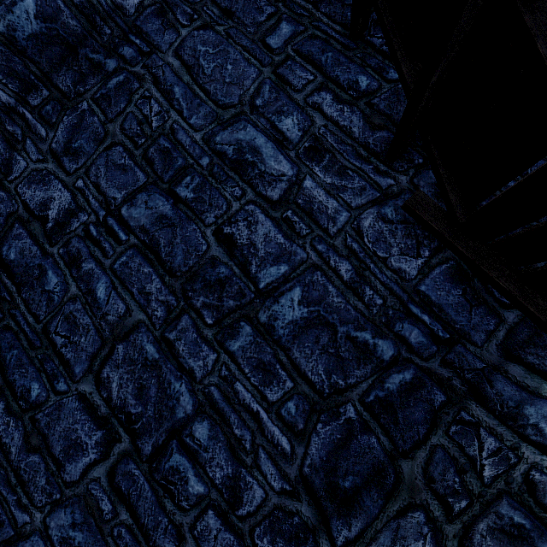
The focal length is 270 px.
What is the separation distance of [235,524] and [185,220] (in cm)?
294

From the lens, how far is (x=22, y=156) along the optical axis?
354 centimetres

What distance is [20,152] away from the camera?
3.56m

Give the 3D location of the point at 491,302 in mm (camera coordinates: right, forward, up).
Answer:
(1884, 2359, -254)

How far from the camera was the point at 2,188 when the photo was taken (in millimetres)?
3520

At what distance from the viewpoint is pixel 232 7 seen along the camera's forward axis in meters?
3.33

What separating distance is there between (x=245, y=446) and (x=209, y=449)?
0.35 metres

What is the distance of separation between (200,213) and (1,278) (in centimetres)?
261

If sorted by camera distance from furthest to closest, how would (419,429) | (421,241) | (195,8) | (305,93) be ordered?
(195,8), (305,93), (421,241), (419,429)

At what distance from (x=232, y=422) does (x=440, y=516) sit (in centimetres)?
168

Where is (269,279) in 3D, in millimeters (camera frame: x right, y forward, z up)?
(-38, 2729, -64)

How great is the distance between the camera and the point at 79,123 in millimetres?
3465

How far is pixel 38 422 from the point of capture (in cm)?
293

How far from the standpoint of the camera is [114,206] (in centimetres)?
318

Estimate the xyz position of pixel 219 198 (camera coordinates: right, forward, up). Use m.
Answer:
(-0.59, 2.96, 0.81)

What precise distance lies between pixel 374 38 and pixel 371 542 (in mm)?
4500

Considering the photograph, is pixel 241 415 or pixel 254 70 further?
pixel 254 70

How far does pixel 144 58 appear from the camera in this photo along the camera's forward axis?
11.3 ft

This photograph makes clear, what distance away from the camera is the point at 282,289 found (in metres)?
2.69

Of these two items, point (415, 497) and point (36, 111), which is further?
point (36, 111)

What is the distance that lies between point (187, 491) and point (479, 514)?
231 cm

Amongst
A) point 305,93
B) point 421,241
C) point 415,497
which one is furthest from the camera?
point 305,93
